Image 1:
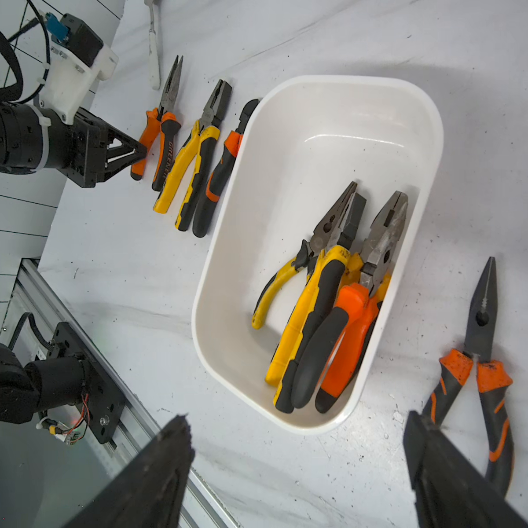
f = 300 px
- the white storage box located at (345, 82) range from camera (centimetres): 22.3
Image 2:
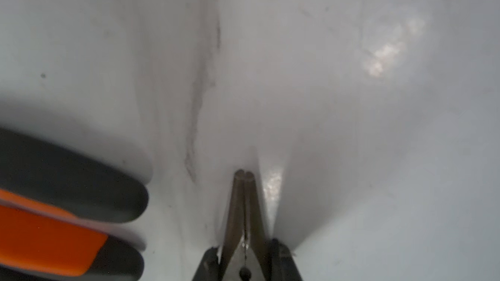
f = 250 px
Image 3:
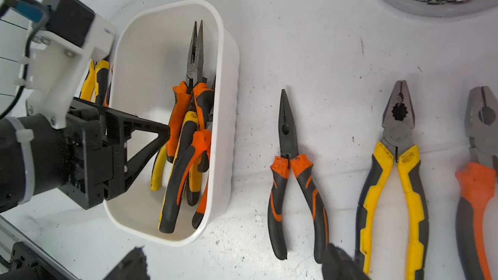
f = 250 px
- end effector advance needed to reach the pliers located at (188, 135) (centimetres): 17.9
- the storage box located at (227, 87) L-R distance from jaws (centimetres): left 1.2
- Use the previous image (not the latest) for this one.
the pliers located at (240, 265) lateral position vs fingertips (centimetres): left 0.2
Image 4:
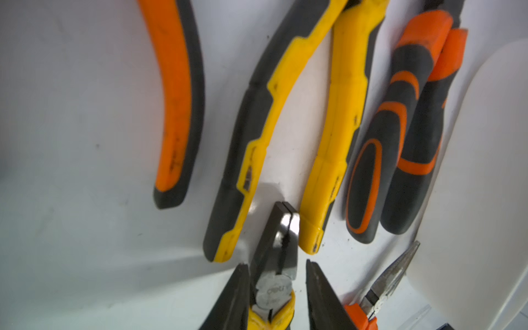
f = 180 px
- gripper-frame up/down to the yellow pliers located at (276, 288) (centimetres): down 0.5
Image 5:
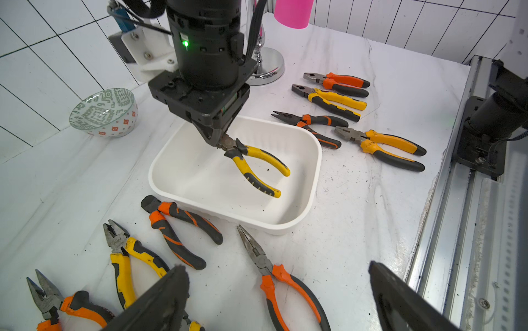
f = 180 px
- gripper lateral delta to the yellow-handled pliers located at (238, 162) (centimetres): left 4.3
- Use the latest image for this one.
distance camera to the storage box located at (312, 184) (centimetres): 24.4
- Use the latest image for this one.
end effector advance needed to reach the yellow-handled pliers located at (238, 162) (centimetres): 14.7
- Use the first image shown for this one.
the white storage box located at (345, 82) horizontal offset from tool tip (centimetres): right 3.3
